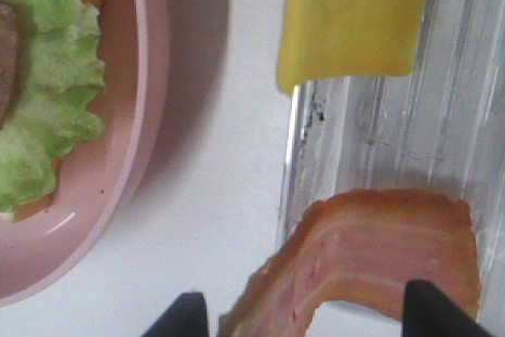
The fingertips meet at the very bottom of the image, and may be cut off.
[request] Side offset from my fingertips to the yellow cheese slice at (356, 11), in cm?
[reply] 1.7 to the right
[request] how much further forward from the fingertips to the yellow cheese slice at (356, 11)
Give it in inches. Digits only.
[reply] 1.8
